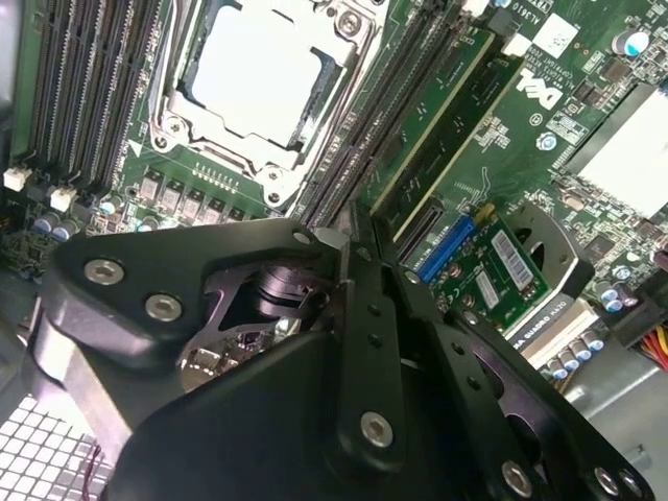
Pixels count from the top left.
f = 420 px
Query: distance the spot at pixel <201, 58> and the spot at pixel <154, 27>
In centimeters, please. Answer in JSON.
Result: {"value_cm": 2.2}
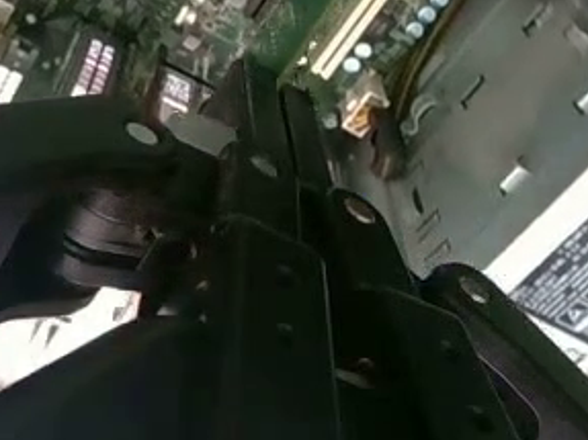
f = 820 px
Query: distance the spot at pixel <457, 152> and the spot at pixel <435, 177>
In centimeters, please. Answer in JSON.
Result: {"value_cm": 1.5}
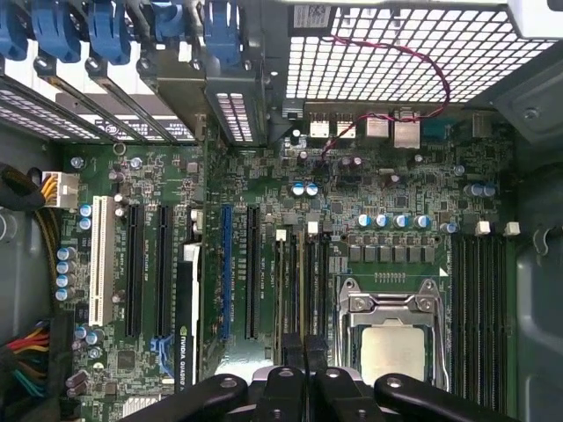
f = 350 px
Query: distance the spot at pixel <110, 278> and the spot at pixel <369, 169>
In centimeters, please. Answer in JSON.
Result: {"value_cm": 19.3}
